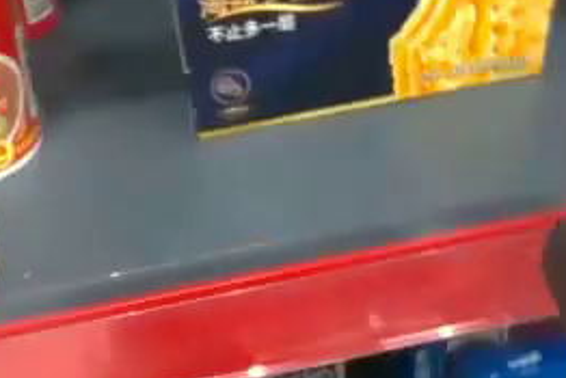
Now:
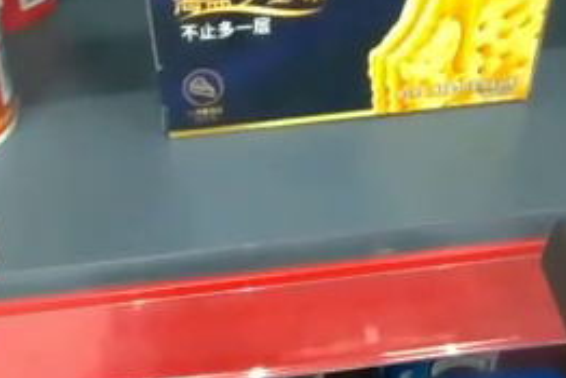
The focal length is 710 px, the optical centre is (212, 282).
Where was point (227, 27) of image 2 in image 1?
[253, 26]
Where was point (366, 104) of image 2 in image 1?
[387, 91]
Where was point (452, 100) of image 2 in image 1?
[470, 80]
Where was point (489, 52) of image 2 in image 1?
[503, 31]
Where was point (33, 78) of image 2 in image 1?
[55, 91]
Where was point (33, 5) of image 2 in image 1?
[39, 19]
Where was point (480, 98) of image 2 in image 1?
[496, 76]
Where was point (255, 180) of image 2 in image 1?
[292, 173]
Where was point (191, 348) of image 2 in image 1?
[251, 342]
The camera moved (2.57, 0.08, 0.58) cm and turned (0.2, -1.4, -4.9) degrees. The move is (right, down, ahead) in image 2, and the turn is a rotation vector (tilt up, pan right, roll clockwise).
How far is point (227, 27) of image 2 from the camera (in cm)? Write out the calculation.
Same point in image 1: (253, 26)
Lens distortion: small
Without the rotation = (253, 26) rotated by (-0.2, 1.4, 4.9) degrees = (292, 33)
Parallax in x = 292 - 227 = 65 px
Pixels from centre = 292 - 212 = 80 px
Depth = (focal length * move right - pixels from centre * move ahead) / parallax = (710 * 2.57 - 80 * 0.58) / 65 = (1824.7 - 46.4) / 65 = 1778.3 / 65 = 27.4 cm
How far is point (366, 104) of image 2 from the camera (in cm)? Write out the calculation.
Same point in image 1: (387, 91)
Lens distortion: small
Without the rotation = (387, 91) rotated by (-0.2, 1.4, 4.9) degrees = (421, 109)
Parallax in x = 421 - 366 = 55 px
Pixels from centre = 421 - 212 = 209 px
Depth = (focal length * move right - pixels from centre * move ahead) / parallax = (710 * 2.57 - 209 * 0.58) / 55 = (1824.7 - 121.22) / 55 = 1703.48 / 55 = 31.0 cm
